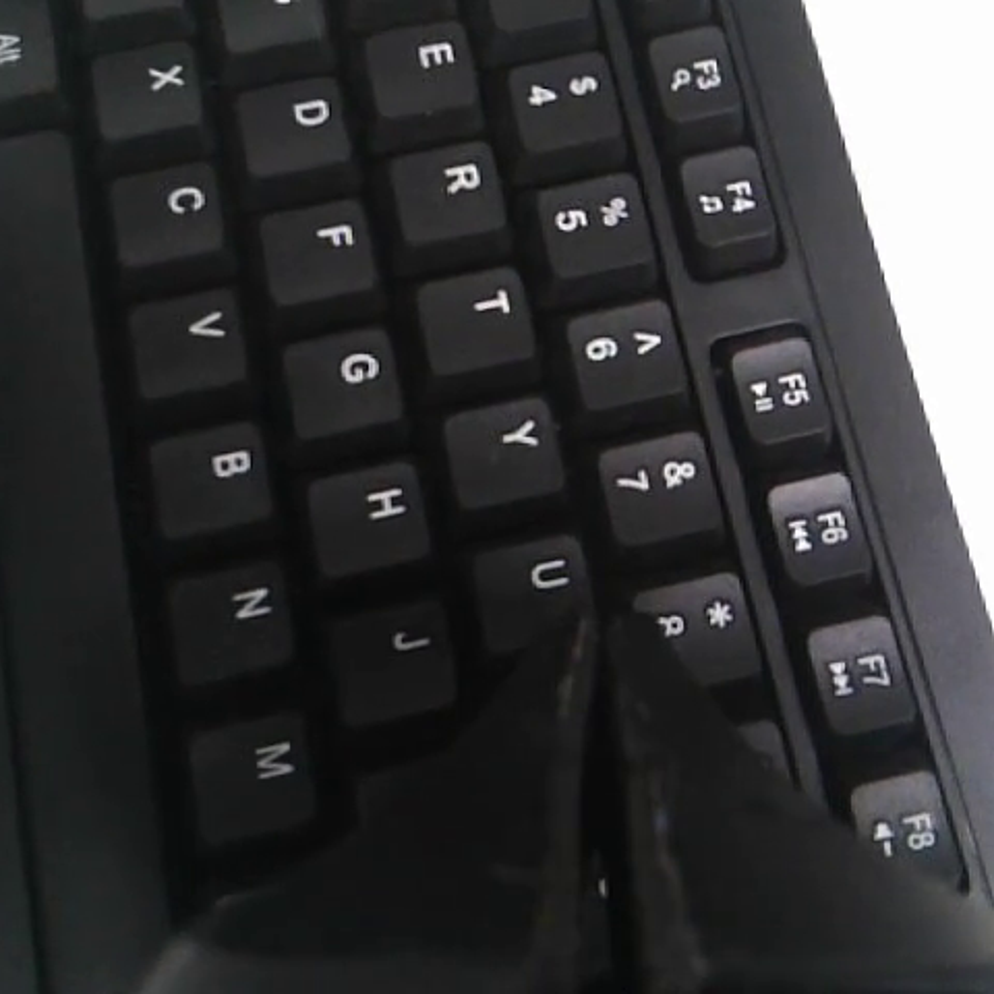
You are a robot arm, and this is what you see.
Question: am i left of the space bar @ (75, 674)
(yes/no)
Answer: No

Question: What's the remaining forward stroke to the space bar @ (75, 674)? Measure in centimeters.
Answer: Around 1.1cm

